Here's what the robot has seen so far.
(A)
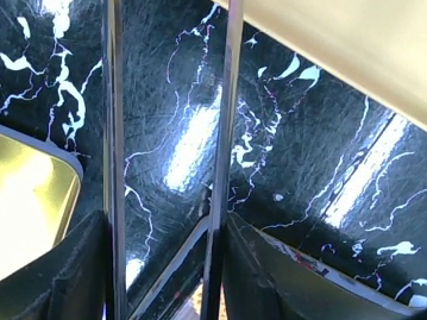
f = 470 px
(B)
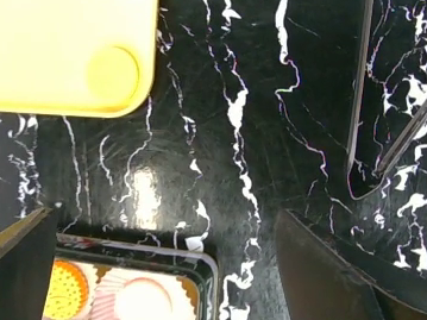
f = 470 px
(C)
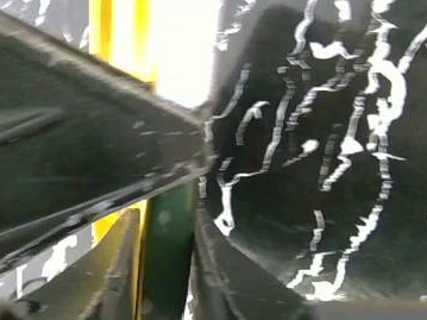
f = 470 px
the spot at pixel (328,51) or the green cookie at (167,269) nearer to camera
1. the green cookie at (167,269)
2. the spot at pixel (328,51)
1. the green cookie at (167,269)
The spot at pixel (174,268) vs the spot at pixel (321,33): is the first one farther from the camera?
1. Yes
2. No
2. No
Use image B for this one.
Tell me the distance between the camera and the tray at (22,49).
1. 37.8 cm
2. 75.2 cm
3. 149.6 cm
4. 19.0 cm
1. 37.8 cm
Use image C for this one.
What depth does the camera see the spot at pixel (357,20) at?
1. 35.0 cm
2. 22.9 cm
2. 22.9 cm
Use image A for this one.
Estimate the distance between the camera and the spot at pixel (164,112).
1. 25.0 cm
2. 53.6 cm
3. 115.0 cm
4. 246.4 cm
1. 25.0 cm
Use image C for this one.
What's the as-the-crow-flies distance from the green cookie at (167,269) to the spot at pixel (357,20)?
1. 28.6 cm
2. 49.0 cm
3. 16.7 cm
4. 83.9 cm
3. 16.7 cm
